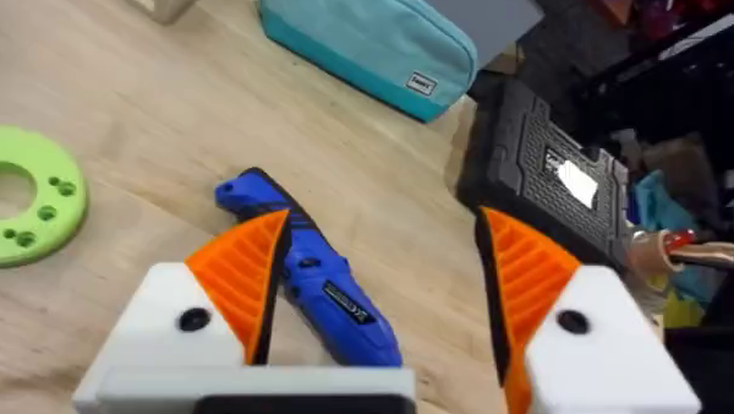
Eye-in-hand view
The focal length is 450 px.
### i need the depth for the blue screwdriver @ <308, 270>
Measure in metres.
0.336

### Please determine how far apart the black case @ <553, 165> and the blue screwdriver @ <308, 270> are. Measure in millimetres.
322

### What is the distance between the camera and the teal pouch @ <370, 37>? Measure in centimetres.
42.6

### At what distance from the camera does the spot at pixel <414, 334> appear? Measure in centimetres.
42.0

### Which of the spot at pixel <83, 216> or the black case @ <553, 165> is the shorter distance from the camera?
spot at pixel <83, 216>

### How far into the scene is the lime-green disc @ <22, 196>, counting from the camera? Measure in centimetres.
29.6

